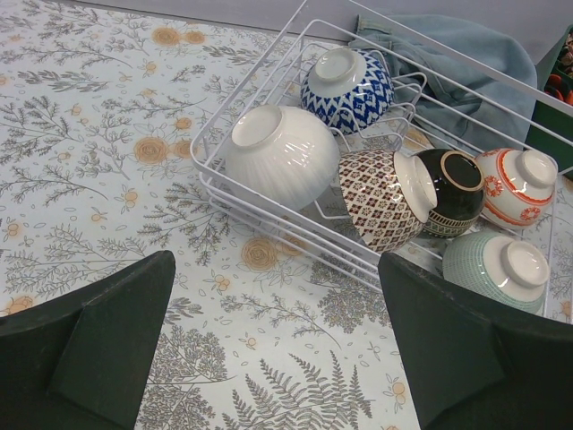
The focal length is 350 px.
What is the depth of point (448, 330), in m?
0.091
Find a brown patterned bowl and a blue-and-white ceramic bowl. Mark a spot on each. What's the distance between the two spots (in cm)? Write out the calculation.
Brown patterned bowl: at (389, 193), depth ~ 31.1 cm
Blue-and-white ceramic bowl: at (346, 78), depth ~ 38.4 cm
Offset across the image ~ 13.3 cm
Depth offset = 38.4 - 31.1 = 7.3 cm
Distance = sqrt(offset across the image**2 + depth offset**2) = sqrt(13.3**2 + 7.3**2) = 15.2 cm
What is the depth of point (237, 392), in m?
0.326
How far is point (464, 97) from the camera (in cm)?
47.5
